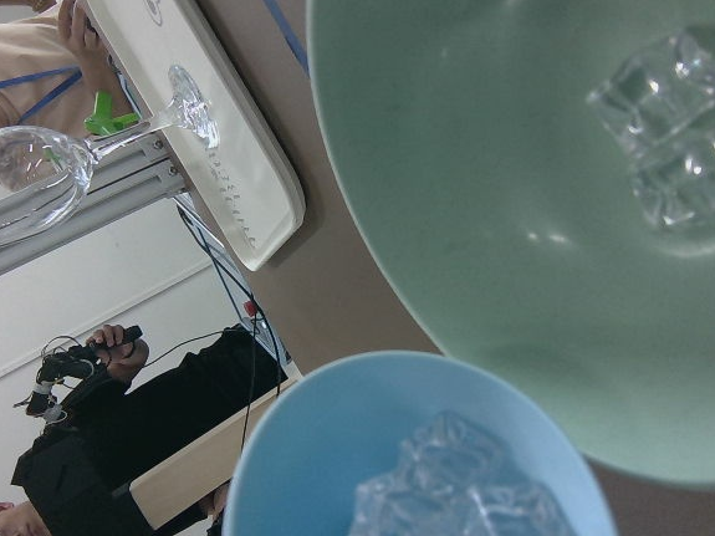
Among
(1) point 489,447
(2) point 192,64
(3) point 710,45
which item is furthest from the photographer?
(2) point 192,64

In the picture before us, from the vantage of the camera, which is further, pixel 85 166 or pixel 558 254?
pixel 85 166

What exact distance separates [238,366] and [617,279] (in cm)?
149.1

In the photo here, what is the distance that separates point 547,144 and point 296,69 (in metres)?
0.165

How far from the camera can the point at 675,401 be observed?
13.2 centimetres

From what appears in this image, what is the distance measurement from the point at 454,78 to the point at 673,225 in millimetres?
71

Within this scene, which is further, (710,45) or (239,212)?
(239,212)

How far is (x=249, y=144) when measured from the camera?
15.80 inches

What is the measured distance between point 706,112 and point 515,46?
0.052 m

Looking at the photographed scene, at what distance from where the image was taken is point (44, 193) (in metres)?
0.406

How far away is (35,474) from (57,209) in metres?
0.859

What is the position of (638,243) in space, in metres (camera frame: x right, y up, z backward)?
(0.076, 0.007, -0.158)

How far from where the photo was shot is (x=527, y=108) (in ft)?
0.546

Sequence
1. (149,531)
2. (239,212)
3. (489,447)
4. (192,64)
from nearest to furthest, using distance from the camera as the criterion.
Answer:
(489,447) < (192,64) < (239,212) < (149,531)

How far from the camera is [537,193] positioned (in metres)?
0.177

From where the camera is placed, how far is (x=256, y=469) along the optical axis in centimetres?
14.2

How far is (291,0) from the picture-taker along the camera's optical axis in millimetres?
263

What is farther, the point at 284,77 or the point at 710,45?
the point at 284,77

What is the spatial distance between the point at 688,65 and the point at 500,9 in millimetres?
50

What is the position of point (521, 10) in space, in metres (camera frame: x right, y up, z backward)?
(0.043, 0.067, -0.152)

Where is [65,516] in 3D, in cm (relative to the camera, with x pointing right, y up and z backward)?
(-55.0, -46.8, -106.9)

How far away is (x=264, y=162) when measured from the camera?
394mm

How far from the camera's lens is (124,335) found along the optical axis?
1.349 metres
